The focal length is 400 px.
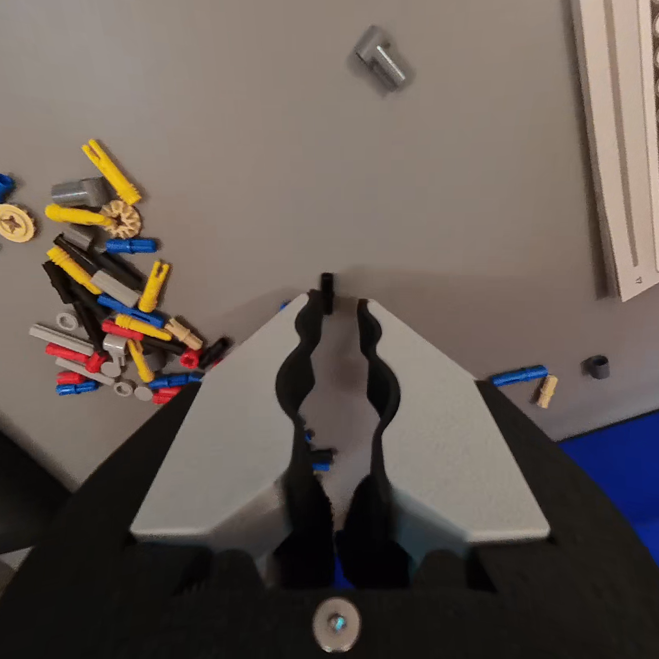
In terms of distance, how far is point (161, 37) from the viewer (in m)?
0.120

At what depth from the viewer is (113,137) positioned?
13.3 cm

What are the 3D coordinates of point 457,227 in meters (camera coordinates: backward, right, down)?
(-0.147, 0.047, -0.037)

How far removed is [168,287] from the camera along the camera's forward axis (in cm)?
15.9

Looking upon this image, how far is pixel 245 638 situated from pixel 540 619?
0.119ft

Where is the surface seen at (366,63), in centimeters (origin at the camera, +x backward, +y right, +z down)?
(-11.8, 1.1, -7.5)

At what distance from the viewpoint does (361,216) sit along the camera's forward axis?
5.72 inches

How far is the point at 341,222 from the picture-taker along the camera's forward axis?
14.7 cm

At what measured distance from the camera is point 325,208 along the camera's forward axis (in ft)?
0.473

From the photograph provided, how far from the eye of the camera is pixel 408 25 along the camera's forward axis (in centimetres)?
11.8

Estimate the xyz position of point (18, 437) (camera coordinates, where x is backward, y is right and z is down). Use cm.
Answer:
(-19.7, -14.8, 5.2)

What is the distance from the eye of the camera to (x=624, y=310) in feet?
0.540

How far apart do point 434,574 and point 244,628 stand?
26mm

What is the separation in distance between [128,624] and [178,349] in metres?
0.128

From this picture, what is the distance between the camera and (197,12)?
0.384 feet

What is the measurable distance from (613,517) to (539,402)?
0.437 ft
